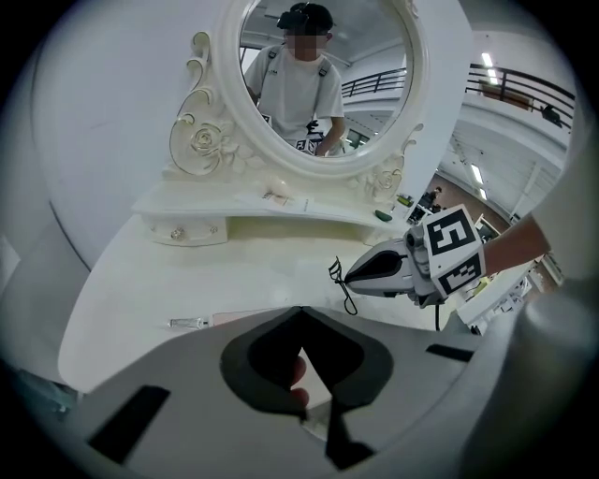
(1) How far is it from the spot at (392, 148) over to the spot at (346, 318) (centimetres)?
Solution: 47.2 centimetres
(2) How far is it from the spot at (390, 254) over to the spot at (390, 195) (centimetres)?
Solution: 35.8 centimetres
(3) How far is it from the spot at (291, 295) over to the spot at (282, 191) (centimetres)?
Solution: 20.9 centimetres
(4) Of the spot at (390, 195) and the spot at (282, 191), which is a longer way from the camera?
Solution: the spot at (390, 195)
